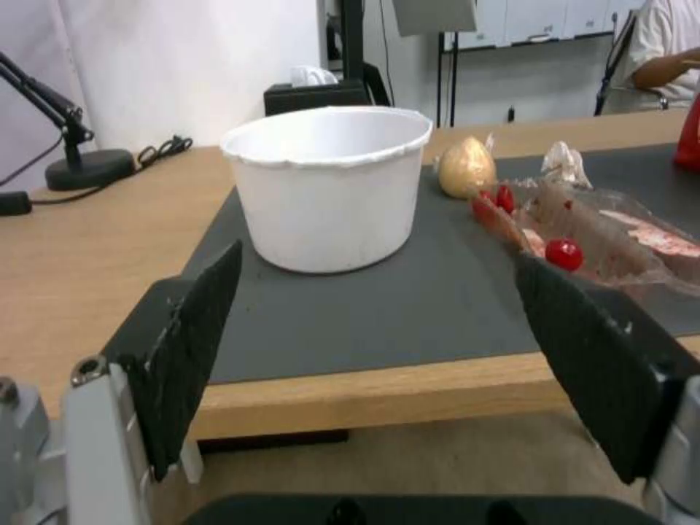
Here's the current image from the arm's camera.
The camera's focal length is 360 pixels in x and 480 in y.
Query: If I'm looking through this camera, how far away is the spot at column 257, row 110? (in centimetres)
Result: It's 85.5 centimetres away.
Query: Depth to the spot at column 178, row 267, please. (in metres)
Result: 0.386 metres.
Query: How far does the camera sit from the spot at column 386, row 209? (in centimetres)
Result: About 34.0 centimetres.
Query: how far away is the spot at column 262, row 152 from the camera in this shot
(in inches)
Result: It's about 17.9 inches away.
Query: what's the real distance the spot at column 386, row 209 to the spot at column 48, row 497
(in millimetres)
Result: That's roughly 295 millimetres.
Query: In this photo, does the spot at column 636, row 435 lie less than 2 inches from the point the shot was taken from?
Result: no
